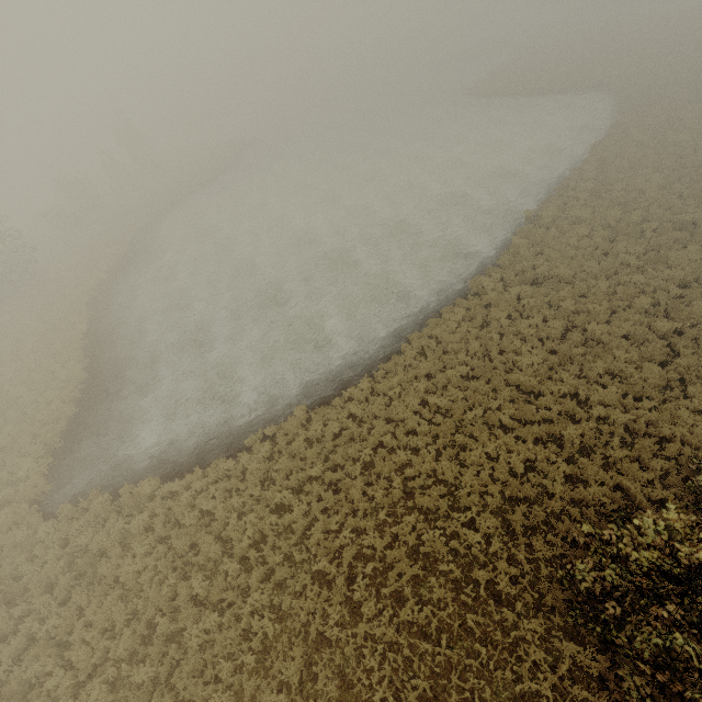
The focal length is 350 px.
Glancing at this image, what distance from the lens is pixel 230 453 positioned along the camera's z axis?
45.4 ft

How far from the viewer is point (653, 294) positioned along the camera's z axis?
14.5 meters

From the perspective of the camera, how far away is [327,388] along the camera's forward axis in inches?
598

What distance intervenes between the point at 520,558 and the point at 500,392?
5.40m

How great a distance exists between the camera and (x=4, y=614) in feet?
35.5

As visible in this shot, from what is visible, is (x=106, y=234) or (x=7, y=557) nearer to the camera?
(x=7, y=557)

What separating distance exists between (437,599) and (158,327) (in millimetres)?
20705

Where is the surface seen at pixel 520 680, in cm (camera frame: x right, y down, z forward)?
(376, 732, 779)

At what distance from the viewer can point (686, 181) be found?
20.1 meters

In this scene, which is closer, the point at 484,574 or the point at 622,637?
the point at 622,637

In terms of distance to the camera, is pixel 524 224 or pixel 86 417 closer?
pixel 86 417

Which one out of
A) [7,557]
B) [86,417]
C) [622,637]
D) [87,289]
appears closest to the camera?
[622,637]

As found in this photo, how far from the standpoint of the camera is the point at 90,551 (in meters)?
11.9

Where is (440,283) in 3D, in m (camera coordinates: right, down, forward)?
(4.81, -3.63, 18.88)

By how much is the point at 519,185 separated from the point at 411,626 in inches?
1061

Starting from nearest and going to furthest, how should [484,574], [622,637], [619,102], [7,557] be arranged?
[622,637] < [484,574] < [7,557] < [619,102]

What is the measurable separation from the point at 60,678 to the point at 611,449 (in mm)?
16920
